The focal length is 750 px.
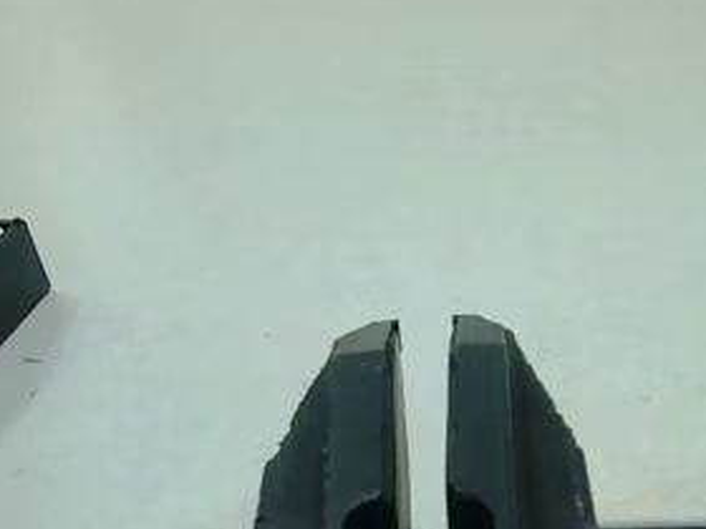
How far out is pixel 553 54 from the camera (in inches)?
14.84

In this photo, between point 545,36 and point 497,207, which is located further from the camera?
point 545,36

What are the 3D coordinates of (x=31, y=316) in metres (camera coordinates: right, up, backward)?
(-0.086, -0.015, -0.212)

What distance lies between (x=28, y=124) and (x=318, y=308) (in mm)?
207

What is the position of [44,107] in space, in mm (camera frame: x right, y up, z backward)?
(-139, 69, -367)

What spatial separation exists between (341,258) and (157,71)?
0.219 meters

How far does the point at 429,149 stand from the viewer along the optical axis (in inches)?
11.36

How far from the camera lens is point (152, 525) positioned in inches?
5.56

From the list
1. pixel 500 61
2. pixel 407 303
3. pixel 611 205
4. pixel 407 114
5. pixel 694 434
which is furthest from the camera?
pixel 500 61

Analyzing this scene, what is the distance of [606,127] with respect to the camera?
0.958ft

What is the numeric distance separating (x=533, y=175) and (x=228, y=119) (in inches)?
5.41

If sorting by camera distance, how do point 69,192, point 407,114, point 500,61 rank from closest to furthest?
point 69,192
point 407,114
point 500,61

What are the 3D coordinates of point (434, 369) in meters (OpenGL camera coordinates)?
(0.019, -0.024, -0.172)

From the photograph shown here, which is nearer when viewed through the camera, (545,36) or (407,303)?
(407,303)

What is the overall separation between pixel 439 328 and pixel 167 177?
5.52 inches

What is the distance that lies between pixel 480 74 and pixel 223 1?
0.760 ft

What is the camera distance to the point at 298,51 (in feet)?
1.345

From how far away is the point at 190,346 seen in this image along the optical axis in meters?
0.192

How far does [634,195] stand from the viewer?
242 mm

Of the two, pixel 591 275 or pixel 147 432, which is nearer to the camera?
pixel 147 432

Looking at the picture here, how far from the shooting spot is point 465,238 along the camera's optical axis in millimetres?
227

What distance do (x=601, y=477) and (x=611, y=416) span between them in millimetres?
19

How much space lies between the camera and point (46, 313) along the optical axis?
212 millimetres
